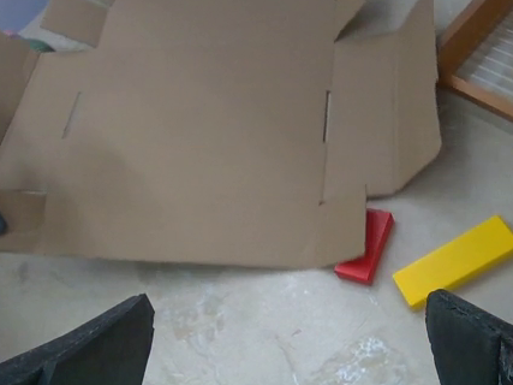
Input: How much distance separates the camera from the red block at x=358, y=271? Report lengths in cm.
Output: approx. 35.8 cm
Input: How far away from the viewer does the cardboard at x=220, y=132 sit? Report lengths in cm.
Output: approx. 47.6 cm
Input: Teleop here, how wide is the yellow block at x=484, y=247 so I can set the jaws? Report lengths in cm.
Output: approx. 3.0 cm
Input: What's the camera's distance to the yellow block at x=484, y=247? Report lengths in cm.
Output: approx. 32.9 cm
